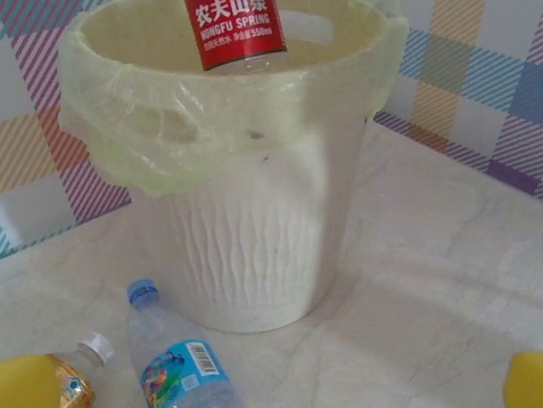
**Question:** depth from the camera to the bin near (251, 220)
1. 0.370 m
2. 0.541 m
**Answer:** 1

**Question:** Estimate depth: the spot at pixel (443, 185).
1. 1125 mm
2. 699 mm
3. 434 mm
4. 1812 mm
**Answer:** 2

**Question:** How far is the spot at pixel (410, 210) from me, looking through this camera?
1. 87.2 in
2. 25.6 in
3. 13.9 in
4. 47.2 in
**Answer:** 2

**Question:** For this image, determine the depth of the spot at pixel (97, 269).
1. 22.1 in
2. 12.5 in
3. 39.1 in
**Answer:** 1

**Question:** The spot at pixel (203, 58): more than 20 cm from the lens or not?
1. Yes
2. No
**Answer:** 1

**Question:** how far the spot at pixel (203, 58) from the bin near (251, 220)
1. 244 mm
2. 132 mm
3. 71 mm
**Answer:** 2

